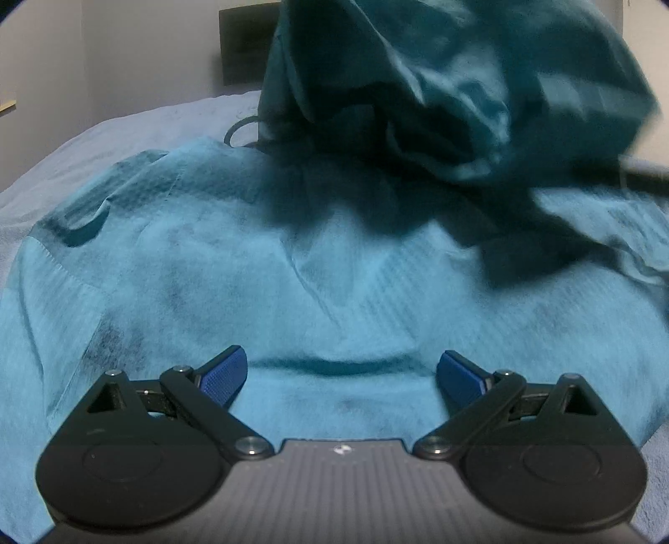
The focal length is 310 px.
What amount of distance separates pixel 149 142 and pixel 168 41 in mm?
1568

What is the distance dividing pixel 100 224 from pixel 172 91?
191.0 cm

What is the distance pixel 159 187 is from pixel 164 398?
6.32 inches

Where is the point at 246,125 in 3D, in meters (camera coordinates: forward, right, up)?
(0.479, -0.167, 0.271)

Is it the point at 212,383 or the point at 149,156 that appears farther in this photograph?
the point at 149,156

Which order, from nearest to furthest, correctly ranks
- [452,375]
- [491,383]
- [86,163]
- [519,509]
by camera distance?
[519,509]
[491,383]
[452,375]
[86,163]

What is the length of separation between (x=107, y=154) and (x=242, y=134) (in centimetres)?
28.1

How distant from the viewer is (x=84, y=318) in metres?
0.142

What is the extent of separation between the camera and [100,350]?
0.449 ft

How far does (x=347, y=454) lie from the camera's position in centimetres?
5.8

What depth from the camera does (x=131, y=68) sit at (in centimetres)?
127.9

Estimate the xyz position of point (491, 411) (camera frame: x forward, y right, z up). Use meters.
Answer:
(0.072, 0.041, -0.036)

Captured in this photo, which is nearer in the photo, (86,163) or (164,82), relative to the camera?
(86,163)

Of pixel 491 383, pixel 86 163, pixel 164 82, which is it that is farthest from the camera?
pixel 164 82

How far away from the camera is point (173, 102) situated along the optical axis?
1495 mm

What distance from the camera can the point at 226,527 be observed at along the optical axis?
0.036 m

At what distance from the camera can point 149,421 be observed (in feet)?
0.200

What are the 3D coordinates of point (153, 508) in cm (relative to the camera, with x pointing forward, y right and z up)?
(3.5, -3.2, -3.9)

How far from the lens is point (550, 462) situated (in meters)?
0.045

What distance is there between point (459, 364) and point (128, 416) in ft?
0.388

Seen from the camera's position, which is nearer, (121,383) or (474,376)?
(121,383)

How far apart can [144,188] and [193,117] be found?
0.520 m

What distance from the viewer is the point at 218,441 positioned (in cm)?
6.1
